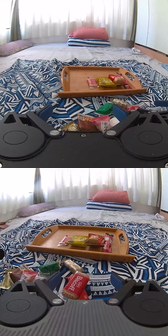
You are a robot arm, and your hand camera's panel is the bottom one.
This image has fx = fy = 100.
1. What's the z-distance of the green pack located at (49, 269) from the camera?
22.9 cm.
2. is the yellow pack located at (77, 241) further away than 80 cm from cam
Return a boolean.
False
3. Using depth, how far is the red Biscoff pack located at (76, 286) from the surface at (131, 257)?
18.0 cm.
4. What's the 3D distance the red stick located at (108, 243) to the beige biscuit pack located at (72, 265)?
16.2 cm.
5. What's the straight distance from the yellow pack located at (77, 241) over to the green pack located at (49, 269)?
14.4 cm.
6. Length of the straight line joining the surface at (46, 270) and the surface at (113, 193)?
138.9 cm.
